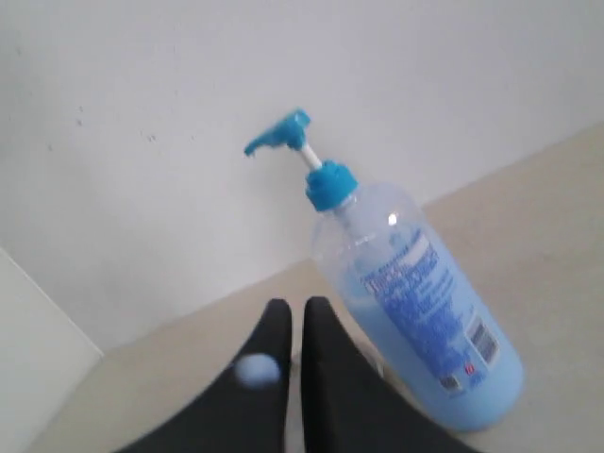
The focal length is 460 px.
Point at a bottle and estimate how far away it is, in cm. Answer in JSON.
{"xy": [401, 285], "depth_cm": 26.8}
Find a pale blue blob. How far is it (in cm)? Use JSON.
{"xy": [257, 370], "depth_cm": 8.1}
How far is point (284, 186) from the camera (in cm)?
64.4
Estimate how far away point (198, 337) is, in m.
0.72
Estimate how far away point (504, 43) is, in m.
0.51
